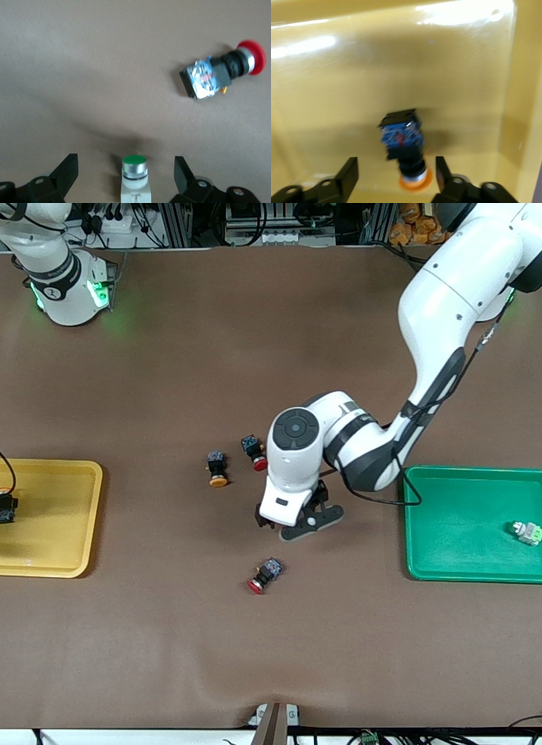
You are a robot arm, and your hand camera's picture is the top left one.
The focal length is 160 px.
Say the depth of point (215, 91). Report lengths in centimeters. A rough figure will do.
17 cm
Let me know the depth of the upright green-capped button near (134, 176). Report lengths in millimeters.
160 mm
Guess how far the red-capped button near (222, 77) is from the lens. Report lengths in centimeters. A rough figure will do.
16 cm
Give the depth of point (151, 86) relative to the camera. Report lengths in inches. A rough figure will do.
7 in
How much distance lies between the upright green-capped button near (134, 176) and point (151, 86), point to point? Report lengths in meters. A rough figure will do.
0.10 m
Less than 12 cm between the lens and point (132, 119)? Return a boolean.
false
